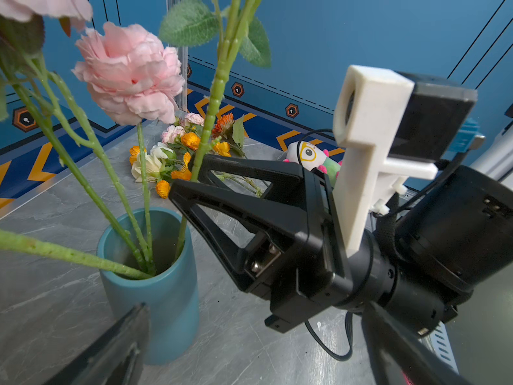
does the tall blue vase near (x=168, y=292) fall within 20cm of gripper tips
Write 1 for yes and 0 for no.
1
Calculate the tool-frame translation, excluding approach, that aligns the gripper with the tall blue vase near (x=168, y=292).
left by 7.2cm / down by 6.5cm
